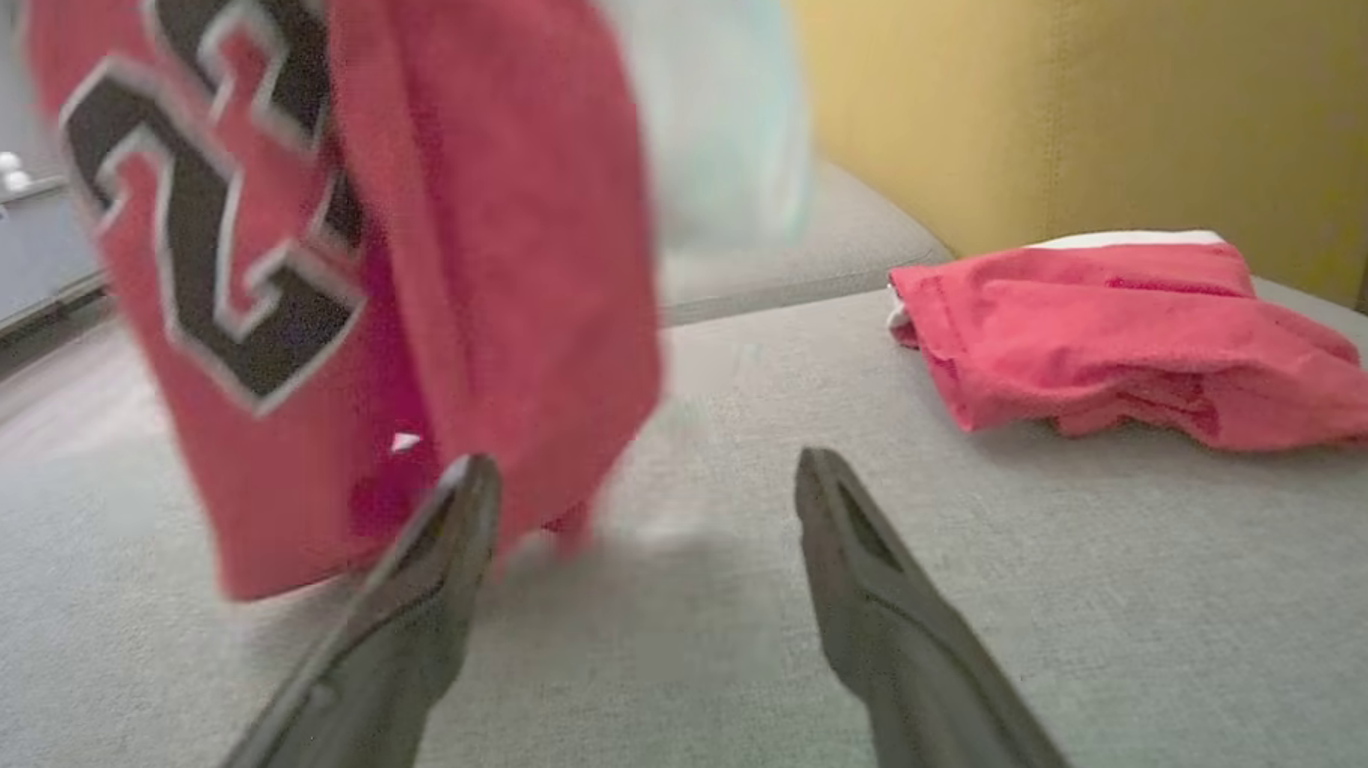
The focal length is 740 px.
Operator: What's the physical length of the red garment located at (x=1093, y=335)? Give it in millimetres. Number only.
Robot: 162
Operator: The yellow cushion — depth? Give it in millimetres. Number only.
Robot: 519
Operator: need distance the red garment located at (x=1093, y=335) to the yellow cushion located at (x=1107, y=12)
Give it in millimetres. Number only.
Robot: 391
